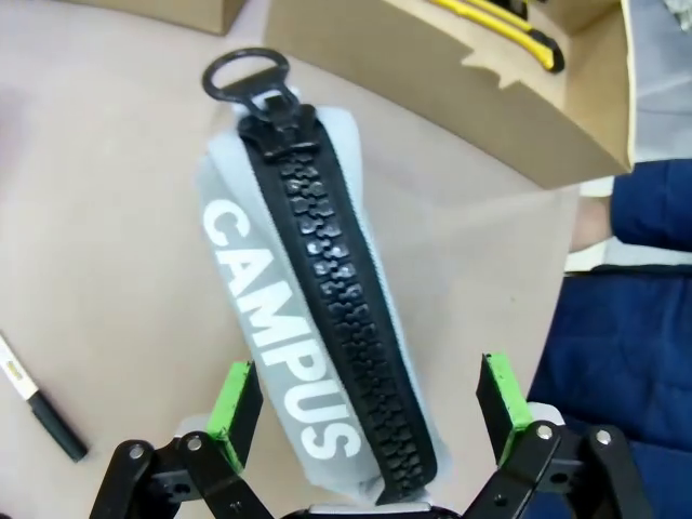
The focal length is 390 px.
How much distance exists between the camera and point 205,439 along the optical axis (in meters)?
0.094

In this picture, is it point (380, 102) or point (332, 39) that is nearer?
point (332, 39)

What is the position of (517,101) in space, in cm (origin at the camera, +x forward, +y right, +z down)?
(19.8, 9.8, -9.5)

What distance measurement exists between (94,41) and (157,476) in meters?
0.261

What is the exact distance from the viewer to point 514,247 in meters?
0.273

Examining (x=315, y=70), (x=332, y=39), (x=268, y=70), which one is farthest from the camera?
(x=315, y=70)

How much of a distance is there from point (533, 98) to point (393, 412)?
0.180 meters

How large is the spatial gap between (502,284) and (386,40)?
0.596ft

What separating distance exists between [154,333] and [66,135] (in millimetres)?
136

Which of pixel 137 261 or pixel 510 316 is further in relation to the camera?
pixel 510 316

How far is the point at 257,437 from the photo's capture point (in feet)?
0.724

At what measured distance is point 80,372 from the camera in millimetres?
193

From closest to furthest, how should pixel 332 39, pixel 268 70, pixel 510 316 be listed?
1. pixel 268 70
2. pixel 332 39
3. pixel 510 316

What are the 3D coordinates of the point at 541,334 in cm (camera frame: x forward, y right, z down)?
(28.0, 15.2, 5.2)

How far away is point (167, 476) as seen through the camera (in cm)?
8.6

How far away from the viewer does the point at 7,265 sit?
7.08 inches

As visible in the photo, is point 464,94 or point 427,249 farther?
point 427,249

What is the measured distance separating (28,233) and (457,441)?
0.318 m

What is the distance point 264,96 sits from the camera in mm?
153

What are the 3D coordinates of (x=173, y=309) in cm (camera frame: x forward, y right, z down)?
(21.0, -9.8, 2.4)

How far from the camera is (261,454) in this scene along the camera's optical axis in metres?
0.220

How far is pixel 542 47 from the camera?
0.284 meters

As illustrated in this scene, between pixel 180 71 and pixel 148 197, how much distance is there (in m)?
0.083
